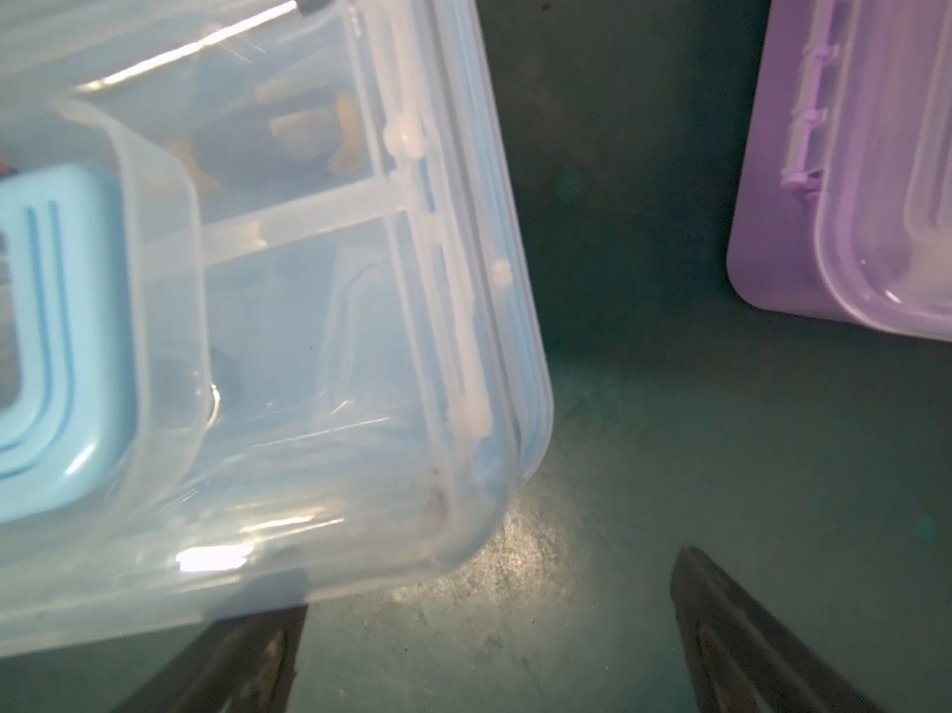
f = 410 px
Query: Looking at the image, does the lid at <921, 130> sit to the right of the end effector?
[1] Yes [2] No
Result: 1
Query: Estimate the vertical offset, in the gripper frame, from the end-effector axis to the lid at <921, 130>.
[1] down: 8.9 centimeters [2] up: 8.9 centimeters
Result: 2
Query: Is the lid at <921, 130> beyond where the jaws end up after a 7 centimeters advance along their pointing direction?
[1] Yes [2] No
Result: 2
